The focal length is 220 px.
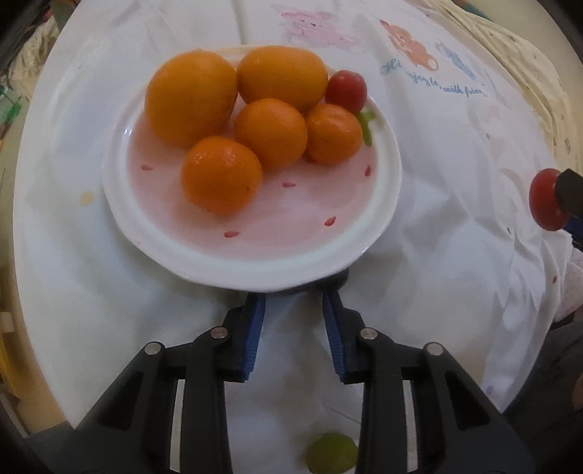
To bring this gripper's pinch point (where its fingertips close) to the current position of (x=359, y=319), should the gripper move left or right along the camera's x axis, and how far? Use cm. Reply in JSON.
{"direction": "right", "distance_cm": 2.7}

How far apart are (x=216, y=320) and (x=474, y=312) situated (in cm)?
19.1

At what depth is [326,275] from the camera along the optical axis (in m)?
0.104

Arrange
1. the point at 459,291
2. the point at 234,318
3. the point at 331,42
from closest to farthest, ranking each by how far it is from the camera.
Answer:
1. the point at 234,318
2. the point at 459,291
3. the point at 331,42

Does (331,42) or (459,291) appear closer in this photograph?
(459,291)

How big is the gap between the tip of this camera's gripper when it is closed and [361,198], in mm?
72

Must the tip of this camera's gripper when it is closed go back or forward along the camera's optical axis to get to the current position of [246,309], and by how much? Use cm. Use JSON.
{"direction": "back", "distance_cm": 3.6}

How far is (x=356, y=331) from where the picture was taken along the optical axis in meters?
0.076

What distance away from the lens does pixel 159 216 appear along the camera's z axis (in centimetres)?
10.8

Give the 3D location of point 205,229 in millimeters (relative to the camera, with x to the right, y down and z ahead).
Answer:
(-49, -3, 118)

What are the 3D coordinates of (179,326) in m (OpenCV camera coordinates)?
(-0.061, 0.049, 0.102)

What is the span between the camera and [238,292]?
0.376 ft

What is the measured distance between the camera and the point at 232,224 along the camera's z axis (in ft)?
0.411

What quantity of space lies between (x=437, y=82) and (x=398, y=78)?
10.7 cm

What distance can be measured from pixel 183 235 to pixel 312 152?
92 mm

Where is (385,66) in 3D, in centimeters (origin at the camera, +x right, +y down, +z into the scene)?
(10.7, -19.4, 18.9)

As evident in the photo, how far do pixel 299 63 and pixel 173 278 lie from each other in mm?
149

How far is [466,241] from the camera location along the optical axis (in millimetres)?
157

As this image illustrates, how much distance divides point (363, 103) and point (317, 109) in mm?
41

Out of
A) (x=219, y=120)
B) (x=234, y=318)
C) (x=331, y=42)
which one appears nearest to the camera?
(x=234, y=318)

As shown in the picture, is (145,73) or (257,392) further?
(145,73)

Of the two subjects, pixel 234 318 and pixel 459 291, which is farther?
pixel 459 291

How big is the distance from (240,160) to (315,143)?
2.08 inches

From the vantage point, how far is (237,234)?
124 mm

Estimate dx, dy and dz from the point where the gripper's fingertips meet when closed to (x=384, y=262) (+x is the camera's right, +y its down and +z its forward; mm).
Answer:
(60, -17, 6)

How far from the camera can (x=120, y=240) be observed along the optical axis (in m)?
0.096

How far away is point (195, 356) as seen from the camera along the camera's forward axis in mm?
62
